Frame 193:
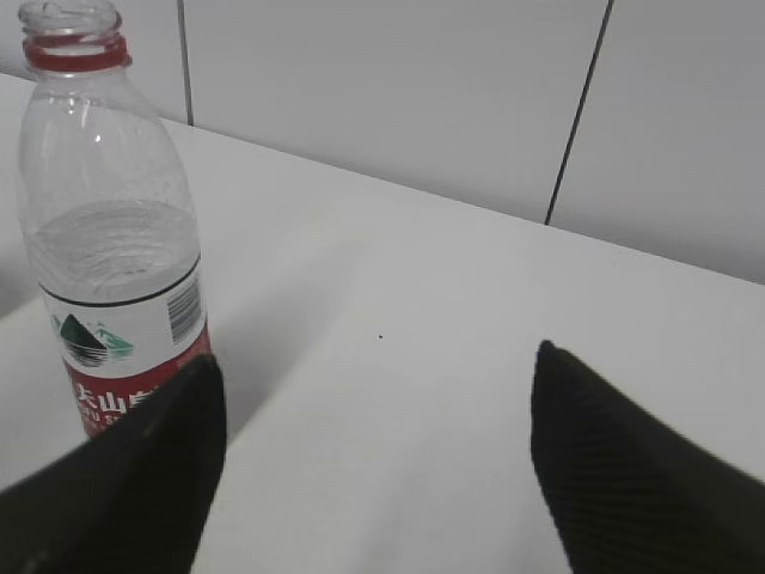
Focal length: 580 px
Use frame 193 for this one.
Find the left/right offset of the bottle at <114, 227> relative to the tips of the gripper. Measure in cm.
Laterally, the bottle at <114, 227> lies away from the gripper tips by 9.5 cm to the left.
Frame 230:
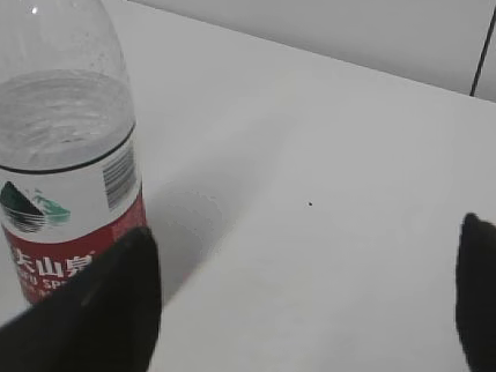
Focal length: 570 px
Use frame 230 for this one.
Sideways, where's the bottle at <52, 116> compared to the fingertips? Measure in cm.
The left/right gap between the gripper fingers and the bottle at <52, 116> measures 9.6 cm to the left.
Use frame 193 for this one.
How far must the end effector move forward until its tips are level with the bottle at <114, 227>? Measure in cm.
Projected onto the approach axis, the distance from the fingertips to the bottle at <114, 227> comes to 10.6 cm.
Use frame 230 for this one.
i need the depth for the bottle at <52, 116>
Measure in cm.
Measured from the camera, the bottle at <52, 116> is 21.9 cm away.
